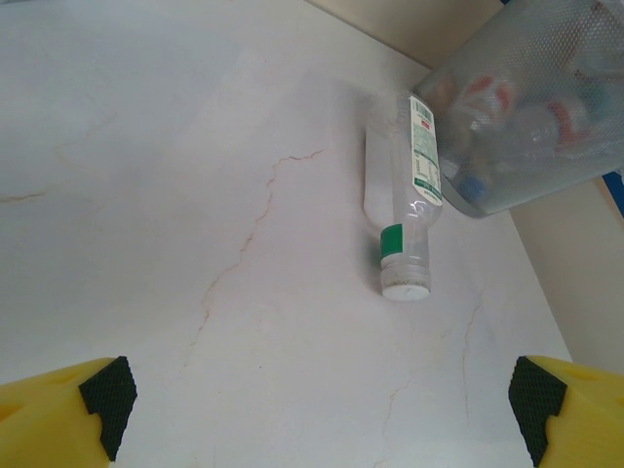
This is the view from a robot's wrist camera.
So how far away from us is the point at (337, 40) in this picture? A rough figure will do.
467 mm
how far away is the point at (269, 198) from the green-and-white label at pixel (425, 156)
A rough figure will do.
152 mm
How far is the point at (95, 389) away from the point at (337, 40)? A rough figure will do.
478 mm
